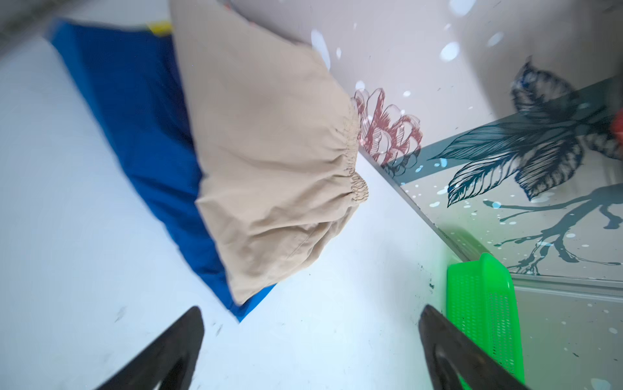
How far is the spot at pixel (256, 145) away from the spot at pixel (398, 73), in cm? Digits only. 28.3
What is the range offset of the spot at pixel (398, 73) behind the spot at pixel (174, 307), in cm? Digits only. 13.5
distance from camera to the spot at pixel (256, 145), in cm? Digits only. 23.7
Of the spot at pixel (227, 42) and the spot at pixel (288, 294), which sits deeper in the scene? spot at pixel (288, 294)
camera to the spot at pixel (281, 103) distance pls
Use cm. Digits only. 26.2
Depth reading at the spot at pixel (229, 216), in cm? Digits only. 23.9
